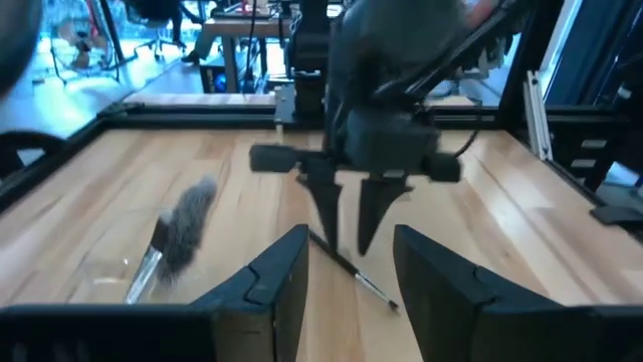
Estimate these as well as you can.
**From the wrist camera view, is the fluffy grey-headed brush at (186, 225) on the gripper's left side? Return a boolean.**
True

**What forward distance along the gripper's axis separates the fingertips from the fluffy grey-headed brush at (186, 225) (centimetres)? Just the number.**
8.4

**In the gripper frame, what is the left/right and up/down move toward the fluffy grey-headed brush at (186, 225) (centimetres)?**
left 9.6 / down 3.8

